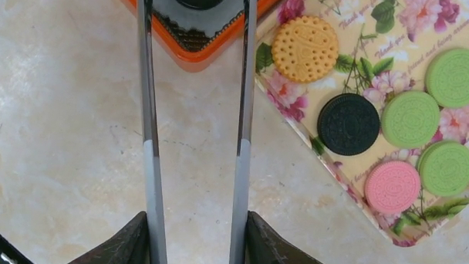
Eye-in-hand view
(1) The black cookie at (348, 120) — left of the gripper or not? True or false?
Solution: False
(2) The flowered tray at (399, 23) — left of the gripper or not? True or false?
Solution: False
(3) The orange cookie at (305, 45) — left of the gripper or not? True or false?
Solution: False
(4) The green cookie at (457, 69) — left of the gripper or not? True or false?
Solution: False
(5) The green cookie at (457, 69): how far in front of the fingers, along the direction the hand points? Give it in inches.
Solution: 5.5
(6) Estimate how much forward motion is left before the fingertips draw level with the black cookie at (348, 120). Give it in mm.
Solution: 109
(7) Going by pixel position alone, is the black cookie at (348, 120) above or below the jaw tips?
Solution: Above
